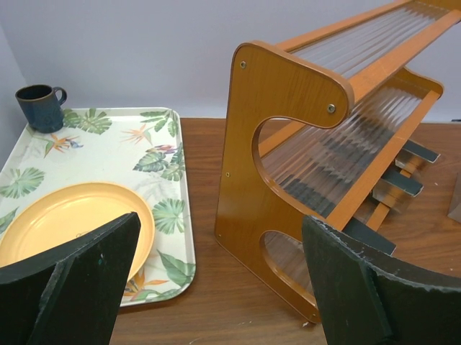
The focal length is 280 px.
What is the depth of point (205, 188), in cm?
51.8
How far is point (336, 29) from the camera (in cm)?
32.5
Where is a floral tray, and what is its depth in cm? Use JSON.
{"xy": [130, 147], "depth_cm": 56.8}
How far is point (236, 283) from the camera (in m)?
0.399
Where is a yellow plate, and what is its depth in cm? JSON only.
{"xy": [74, 210], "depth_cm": 43.8}
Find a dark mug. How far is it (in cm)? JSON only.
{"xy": [39, 102], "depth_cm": 52.2}
